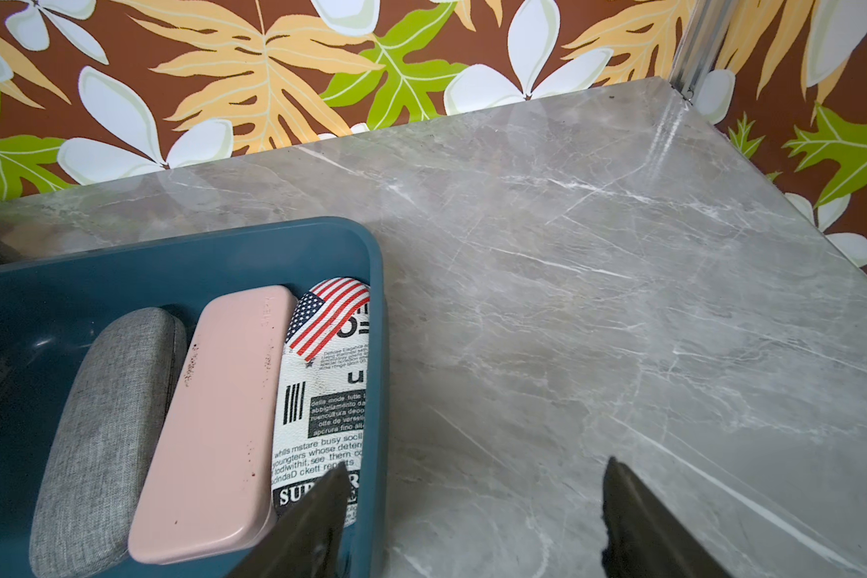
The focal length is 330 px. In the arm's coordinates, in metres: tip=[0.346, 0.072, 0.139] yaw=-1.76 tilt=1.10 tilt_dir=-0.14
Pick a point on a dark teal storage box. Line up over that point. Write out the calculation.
Dark teal storage box: pixel (316, 249)
Where the gripper would land: (490, 525)
Offset right in the image ≈ -0.125 m
Offset up in the image ≈ 0.162 m
Image right, in the arm's axes = (cos(yaw), sin(yaw)) = (cos(-1.76), sin(-1.76)) = (-0.188, -0.982)
Image up, in the arm's axes = (-sin(yaw), cos(yaw)) = (0.982, -0.188)
Move = offset right × image right + offset up × image up = -0.125 × (-0.188, -0.982) + 0.162 × (0.982, -0.188) = (0.183, 0.092) m
Target = tip + move = (0.346, 0.072) + (0.183, 0.092) = (0.529, 0.164) m
Distance to move = √(0.183² + 0.092²) = 0.205 m
Lined up to begin with (within 0.02 m)? 0.205 ≥ 0.02, so no
